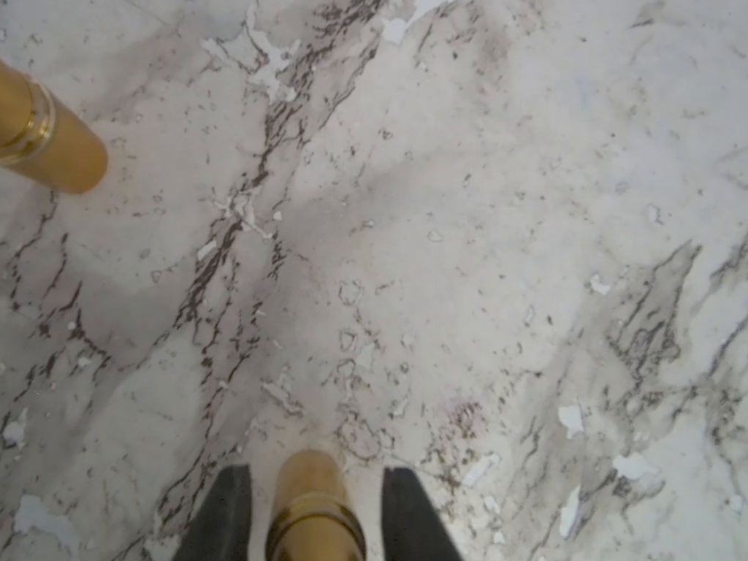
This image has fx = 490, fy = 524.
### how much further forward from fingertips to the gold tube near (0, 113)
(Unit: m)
0.027m or so.

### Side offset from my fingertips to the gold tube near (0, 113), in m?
It comes to 0.058m to the left.

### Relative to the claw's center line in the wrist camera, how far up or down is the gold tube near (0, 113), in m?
I'd say 0.062m up.

